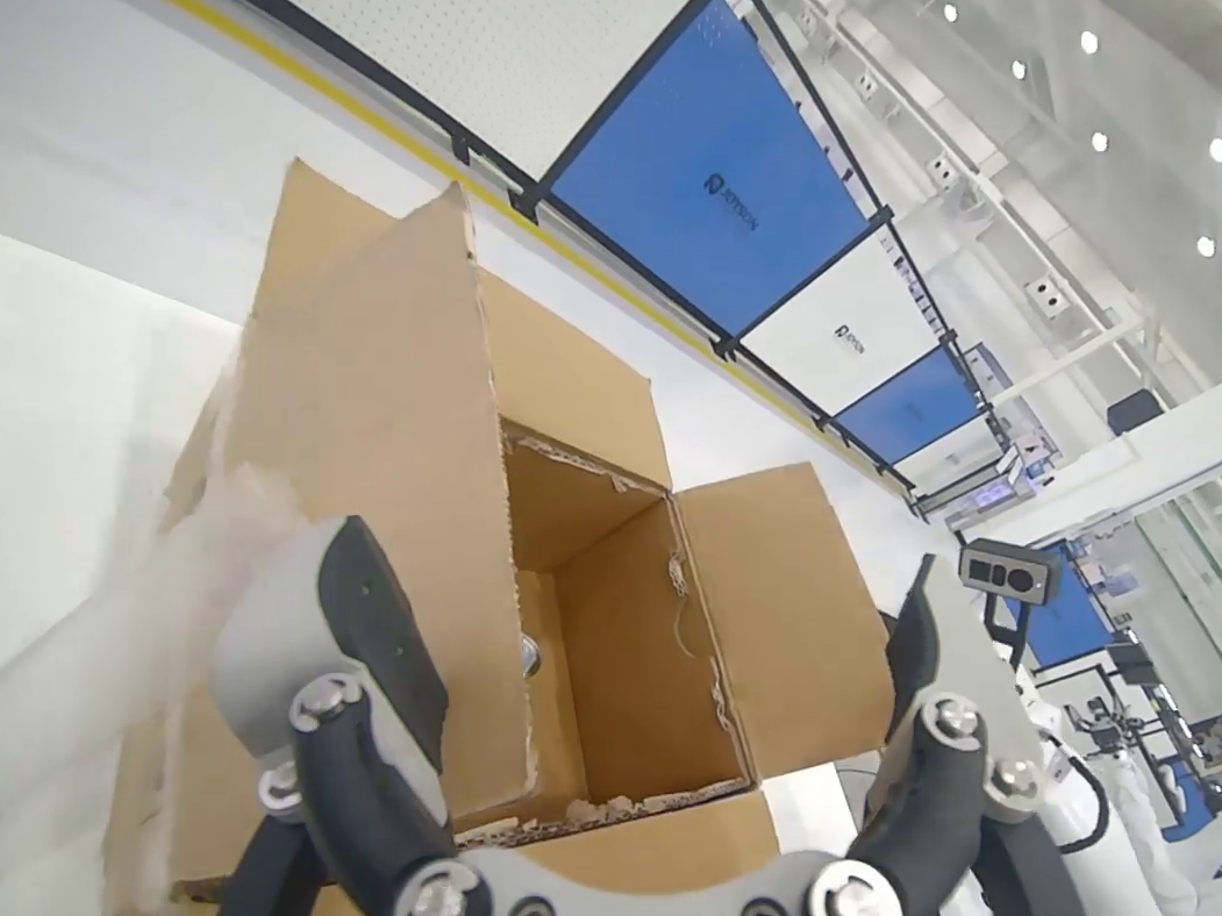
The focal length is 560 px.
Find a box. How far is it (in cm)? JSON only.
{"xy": [709, 629], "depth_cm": 39.4}
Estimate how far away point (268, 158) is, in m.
1.373
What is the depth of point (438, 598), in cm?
16.7
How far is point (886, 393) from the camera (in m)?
4.355
